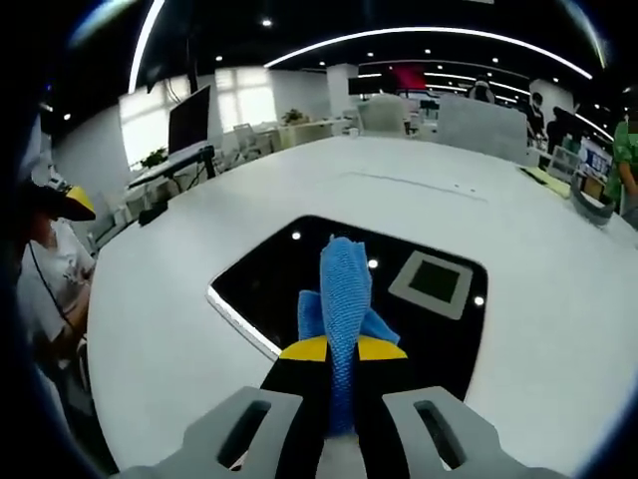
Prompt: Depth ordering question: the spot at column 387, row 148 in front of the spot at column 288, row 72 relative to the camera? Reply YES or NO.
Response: YES

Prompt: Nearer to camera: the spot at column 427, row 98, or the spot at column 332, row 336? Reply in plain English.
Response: In this photo, of the spot at column 427, row 98 and the spot at column 332, row 336, the one closer to the camera is the spot at column 332, row 336.

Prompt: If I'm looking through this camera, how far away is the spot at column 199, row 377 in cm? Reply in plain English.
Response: Measured from the camera, the spot at column 199, row 377 is 11 centimeters away.

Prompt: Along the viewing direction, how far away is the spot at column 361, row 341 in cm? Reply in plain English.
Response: The spot at column 361, row 341 lies at roughly 9 centimeters from the camera.

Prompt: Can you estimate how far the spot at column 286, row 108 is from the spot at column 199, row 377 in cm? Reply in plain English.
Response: From the spot at column 199, row 377 to the spot at column 286, row 108 it is 606 centimeters.

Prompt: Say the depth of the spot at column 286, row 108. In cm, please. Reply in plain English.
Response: Looking through the camera, the spot at column 286, row 108 is about 473 centimeters away.

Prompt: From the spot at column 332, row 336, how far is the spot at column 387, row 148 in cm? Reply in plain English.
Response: From the spot at column 332, row 336 to the spot at column 387, row 148 it is 72 centimeters.

